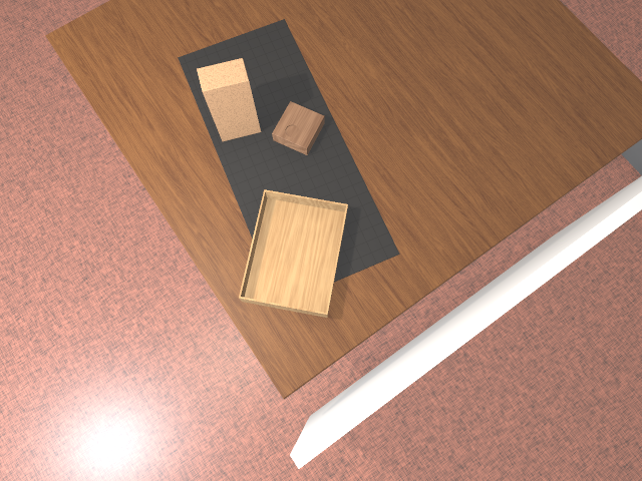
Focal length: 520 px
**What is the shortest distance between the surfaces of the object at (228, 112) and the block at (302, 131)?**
33 millimetres

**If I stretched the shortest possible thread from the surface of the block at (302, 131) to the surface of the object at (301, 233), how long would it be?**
110 millimetres

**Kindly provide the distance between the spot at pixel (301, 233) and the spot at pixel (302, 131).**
218 millimetres

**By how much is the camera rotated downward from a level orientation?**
74 degrees

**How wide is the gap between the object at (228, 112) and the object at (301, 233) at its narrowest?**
149 millimetres

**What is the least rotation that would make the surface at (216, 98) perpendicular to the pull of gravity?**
90 degrees

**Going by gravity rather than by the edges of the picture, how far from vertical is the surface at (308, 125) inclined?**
90 degrees

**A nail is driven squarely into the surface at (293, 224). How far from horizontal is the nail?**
90 degrees

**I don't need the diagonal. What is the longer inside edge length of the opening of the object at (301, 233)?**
217 millimetres

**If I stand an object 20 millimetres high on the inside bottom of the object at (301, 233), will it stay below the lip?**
yes

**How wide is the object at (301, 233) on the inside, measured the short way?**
165 millimetres

